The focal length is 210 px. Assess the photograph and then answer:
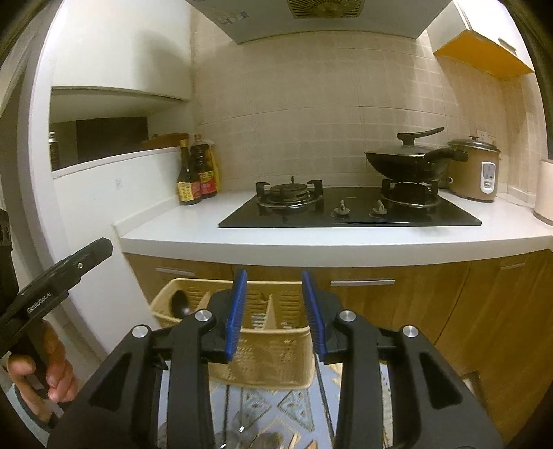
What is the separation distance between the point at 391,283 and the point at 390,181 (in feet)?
1.244

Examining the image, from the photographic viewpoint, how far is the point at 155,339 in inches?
2.63

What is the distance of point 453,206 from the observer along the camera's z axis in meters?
0.507

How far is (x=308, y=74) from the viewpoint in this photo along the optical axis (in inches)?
29.97

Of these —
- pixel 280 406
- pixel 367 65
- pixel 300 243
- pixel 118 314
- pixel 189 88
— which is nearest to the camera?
pixel 280 406

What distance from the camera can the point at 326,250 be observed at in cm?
39.8

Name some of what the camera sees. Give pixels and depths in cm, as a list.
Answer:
- cloth (263, 408): 20.3 cm
- dark spoon (180, 304): 25.0 cm
- basket (263, 359): 19.8 cm

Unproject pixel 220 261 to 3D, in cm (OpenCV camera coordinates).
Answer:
(-12.5, 8.2, 46.5)

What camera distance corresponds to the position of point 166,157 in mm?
776

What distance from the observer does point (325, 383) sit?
0.752 ft

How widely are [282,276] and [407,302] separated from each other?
317mm

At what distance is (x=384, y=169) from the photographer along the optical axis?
59.4cm

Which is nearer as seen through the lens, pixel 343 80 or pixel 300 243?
pixel 300 243

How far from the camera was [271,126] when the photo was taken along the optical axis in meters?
0.888

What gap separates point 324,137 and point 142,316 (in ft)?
3.374

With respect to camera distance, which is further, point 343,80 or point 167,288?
point 343,80

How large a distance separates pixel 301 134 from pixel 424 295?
78.1 cm

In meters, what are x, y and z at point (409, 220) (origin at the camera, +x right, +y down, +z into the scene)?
(0.322, -0.010, 0.441)
